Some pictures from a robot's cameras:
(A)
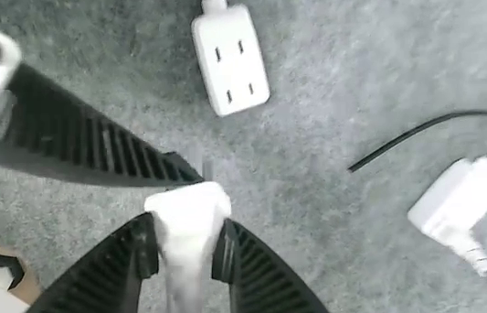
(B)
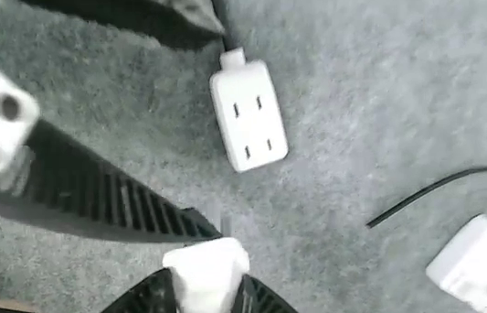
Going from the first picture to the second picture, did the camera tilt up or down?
up

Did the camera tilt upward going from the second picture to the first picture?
no

